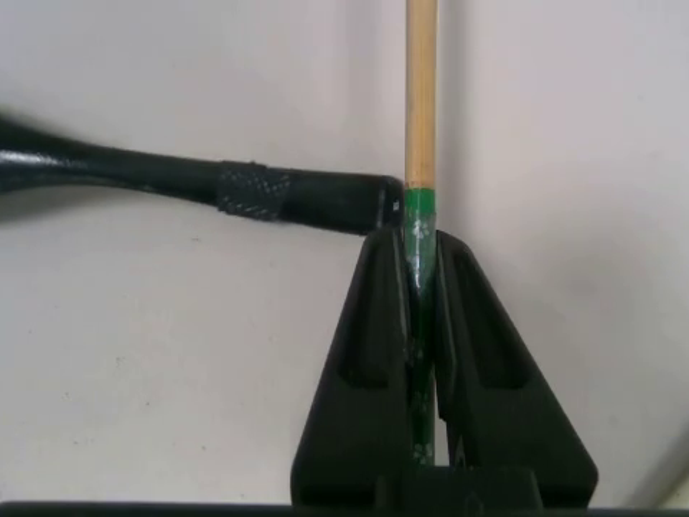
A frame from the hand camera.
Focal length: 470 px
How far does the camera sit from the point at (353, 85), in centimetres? 13.5 centimetres
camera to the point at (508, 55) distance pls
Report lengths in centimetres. 13.7 centimetres
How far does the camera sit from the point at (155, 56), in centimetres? 13.6 centimetres
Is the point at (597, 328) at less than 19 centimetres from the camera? Yes
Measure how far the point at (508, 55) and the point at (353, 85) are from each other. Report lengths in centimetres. 4.9 centimetres
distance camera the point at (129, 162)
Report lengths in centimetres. 13.2 centimetres
